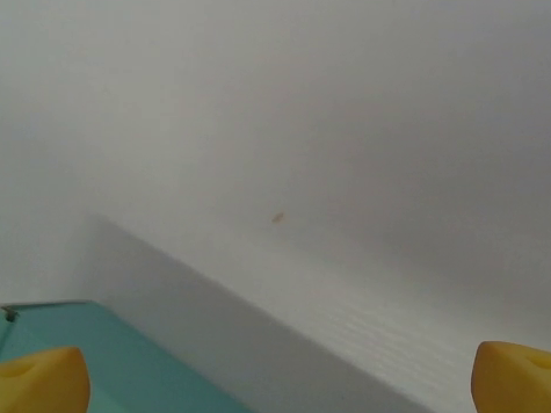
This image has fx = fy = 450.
So how far away from us is point x=478, y=250 in this picture? Measure in cm. -> approx. 13.3 centimetres
Estimate the real-world distance between point x=22, y=172 and point x=478, y=250. Measure in cm. -> approx. 19.0 centimetres
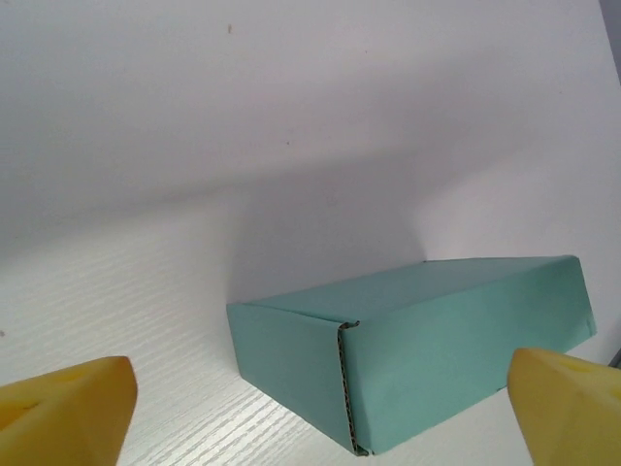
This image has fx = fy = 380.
So how far away from us is point x=316, y=187 in this picture? Measure in cm. -> approx. 23.8 centimetres
Estimate the real-world distance between point x=598, y=326 and point x=179, y=263. Measure in cm. -> approx. 45.3 centimetres
